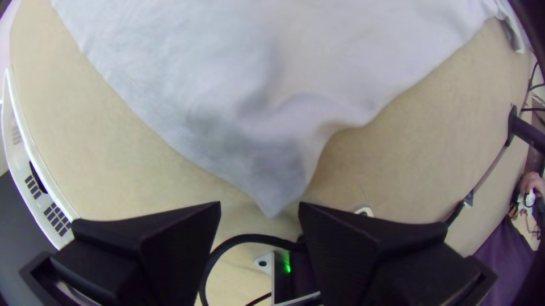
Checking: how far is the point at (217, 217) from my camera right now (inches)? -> I'd say 4 in.
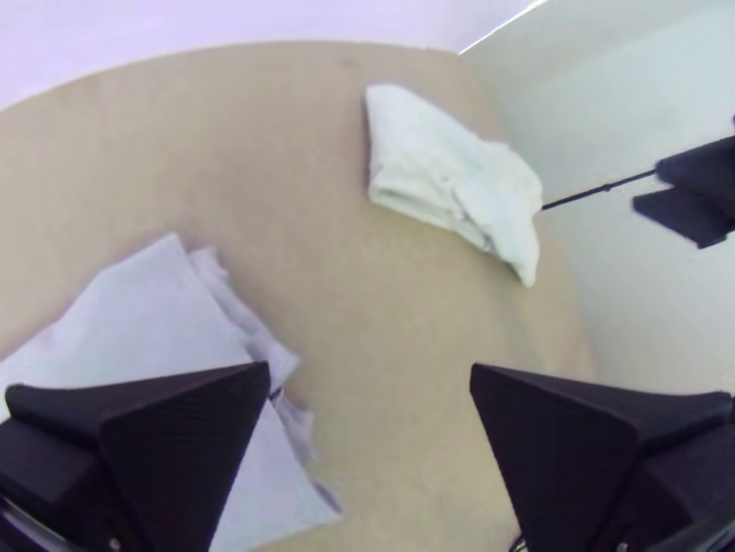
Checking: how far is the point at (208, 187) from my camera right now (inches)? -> I'd say 10 in.
